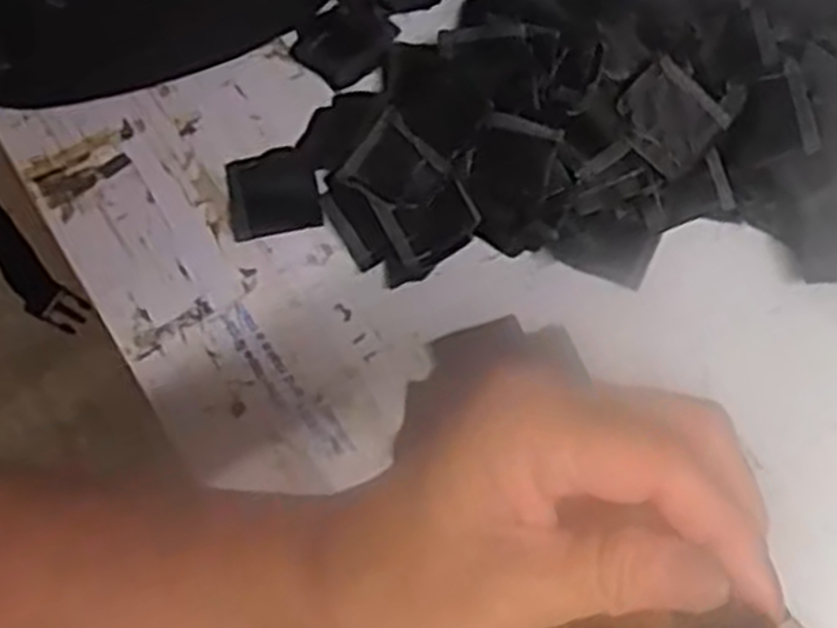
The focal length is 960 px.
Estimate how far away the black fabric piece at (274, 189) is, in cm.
53.7
